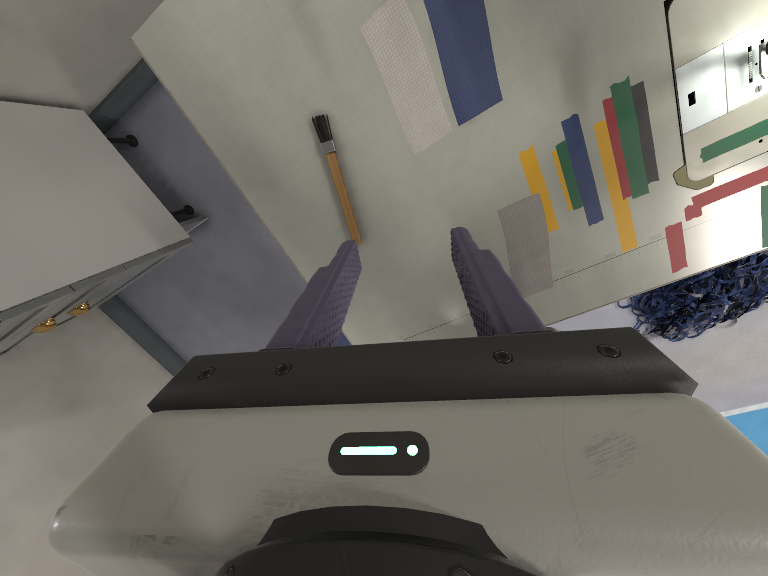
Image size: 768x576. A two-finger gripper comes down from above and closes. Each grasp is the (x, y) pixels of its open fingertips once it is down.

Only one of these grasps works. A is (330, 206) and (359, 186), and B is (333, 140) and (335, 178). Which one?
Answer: A

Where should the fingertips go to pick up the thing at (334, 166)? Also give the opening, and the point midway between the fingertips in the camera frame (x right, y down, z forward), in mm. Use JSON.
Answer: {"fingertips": [[328, 188], [354, 180]], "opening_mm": 34, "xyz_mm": [-53, -129, 347]}

